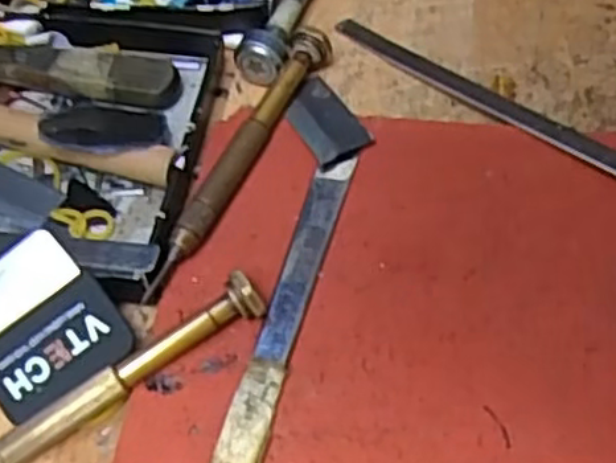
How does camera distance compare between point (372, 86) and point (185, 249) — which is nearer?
point (185, 249)

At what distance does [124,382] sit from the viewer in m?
0.225

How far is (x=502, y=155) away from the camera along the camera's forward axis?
0.869 feet

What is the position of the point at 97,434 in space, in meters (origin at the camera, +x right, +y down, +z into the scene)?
(-0.055, 0.053, 0.227)

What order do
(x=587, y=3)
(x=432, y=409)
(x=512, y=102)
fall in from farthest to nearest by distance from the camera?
(x=587, y=3) → (x=512, y=102) → (x=432, y=409)

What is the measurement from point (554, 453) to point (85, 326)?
122 mm

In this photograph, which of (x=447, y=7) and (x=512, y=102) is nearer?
(x=512, y=102)

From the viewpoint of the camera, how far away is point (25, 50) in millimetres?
288

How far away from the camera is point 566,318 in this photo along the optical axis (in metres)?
0.231

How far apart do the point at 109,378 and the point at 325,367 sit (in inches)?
2.20

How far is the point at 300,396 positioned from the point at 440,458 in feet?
0.124

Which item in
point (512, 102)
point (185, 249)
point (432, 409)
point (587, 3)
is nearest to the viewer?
point (432, 409)

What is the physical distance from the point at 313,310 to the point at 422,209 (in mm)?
45

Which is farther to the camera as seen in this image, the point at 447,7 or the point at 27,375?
the point at 447,7

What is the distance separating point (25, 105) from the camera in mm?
292

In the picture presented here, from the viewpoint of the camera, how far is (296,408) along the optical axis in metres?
0.222

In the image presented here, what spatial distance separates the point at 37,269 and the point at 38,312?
0.039 feet

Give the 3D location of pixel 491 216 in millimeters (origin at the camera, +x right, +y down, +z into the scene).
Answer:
(52, -4, 253)

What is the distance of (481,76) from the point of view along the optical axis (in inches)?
11.39

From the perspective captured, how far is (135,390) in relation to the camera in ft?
0.743

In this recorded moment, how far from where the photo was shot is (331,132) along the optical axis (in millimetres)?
270

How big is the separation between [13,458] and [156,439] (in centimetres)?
3.6

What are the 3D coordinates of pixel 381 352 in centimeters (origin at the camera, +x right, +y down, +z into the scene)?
(1.9, 3.2, 23.0)
